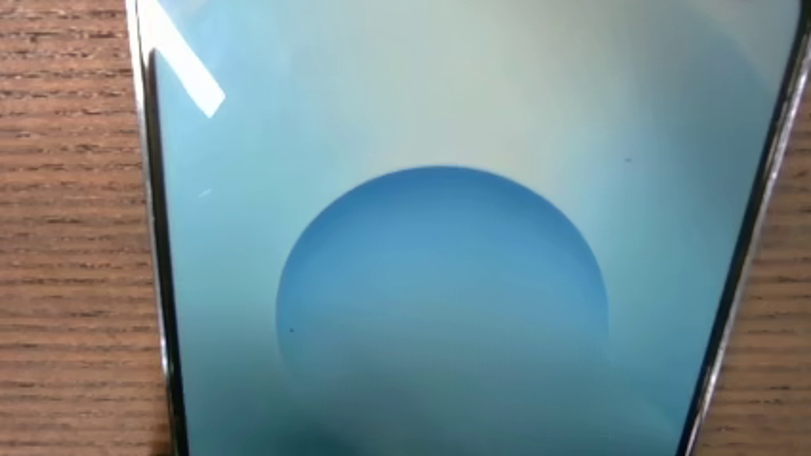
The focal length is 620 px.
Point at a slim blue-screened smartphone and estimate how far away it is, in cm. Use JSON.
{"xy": [468, 117], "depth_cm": 6.4}
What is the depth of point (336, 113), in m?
0.064
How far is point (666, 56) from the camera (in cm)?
6.3
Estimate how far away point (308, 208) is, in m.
0.067
